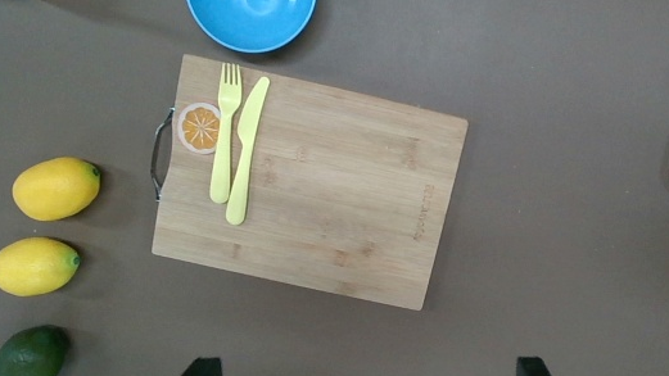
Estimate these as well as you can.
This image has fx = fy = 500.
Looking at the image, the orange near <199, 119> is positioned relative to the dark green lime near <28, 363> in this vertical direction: up.
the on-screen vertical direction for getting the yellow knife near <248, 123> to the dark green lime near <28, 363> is down
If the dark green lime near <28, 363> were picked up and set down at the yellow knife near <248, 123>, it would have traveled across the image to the right.
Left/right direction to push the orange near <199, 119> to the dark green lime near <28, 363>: left.
